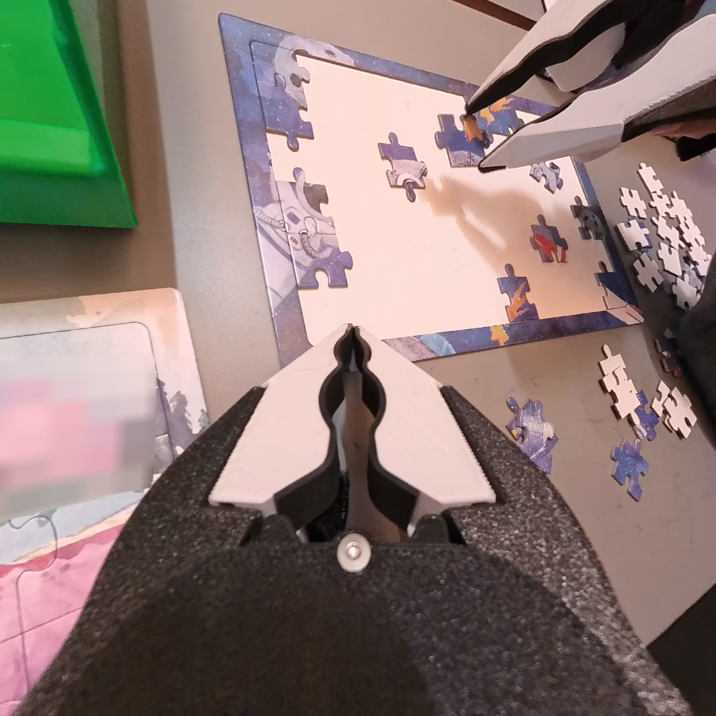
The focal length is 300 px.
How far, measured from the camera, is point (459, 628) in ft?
0.142

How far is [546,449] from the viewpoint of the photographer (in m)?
0.184

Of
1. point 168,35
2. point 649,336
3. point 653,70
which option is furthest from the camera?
point 649,336

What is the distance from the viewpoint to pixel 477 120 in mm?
236

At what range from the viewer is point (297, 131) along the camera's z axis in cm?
17.2

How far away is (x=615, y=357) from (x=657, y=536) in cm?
12.2

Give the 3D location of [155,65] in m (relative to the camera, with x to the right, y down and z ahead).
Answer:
(-0.102, -0.147, 0.151)

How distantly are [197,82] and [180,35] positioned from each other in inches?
1.17

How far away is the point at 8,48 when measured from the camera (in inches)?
4.98

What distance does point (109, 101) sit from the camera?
13.2cm

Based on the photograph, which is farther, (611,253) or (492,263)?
(611,253)

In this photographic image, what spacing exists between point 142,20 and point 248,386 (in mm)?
197

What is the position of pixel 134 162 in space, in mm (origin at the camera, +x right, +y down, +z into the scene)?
(-102, -89, 137)

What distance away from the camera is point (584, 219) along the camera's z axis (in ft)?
0.841

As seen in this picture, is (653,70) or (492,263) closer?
(653,70)

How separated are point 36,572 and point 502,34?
0.478m

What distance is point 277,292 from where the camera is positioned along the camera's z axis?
0.147 metres
